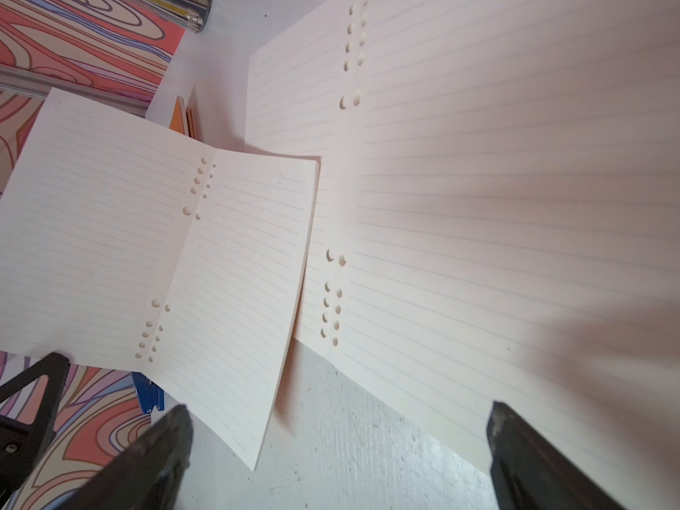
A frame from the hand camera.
Query: Tell me if pixel (x=667, y=192) is beyond 4.2 centimetres from the camera.
Result: yes
Query: Looking from the camera, how much further away is pixel (x=72, y=466) than pixel (x=96, y=494)? Reply in plain English.
Result: The camera's distance to pixel (x=72, y=466) is greater than its distance to pixel (x=96, y=494) by 56.8 centimetres.
Query: At what distance from the camera does pixel (x=48, y=468) appear? Reply in plain English.
Result: The distance from the camera to pixel (x=48, y=468) comes out to 61.2 centimetres.
Query: In this picture, how far from the camera is pixel (x=169, y=4)? Reply in plain English.
Result: The z-distance from the camera to pixel (x=169, y=4) is 35.1 centimetres.
